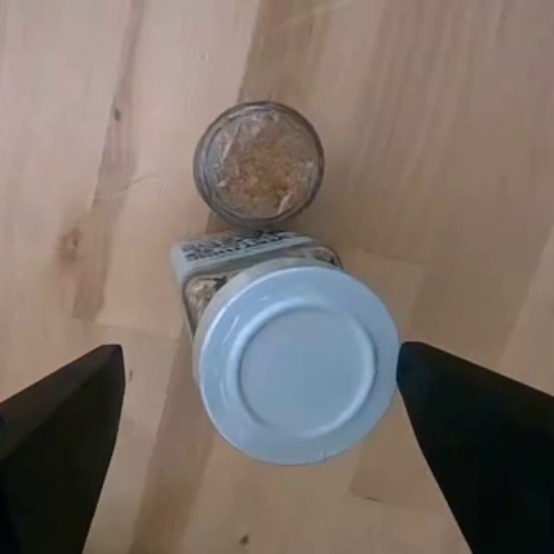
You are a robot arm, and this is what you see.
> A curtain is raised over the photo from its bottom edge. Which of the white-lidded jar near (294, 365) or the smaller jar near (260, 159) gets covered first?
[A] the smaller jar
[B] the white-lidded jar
[B]
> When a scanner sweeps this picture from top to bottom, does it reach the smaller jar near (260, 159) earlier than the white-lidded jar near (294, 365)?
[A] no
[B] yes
[B]
